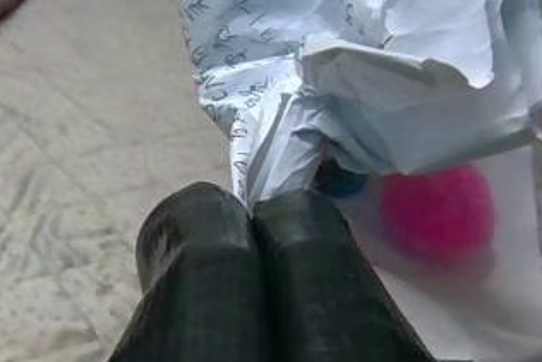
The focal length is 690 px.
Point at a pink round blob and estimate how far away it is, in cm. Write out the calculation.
Pixel: (438, 217)
Opposite edges: (382, 225), (493, 211)
Apparent span = sqrt((493 - 382)**2 + (225 - 211)**2) = 112 px
True span ~ 1.9 cm
Distance from the camera = focal length * true span / apparent span = 690 * 1.9 / 112 = 11.7 cm
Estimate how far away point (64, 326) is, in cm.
60.1
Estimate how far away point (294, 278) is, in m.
0.076
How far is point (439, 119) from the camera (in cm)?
10.1
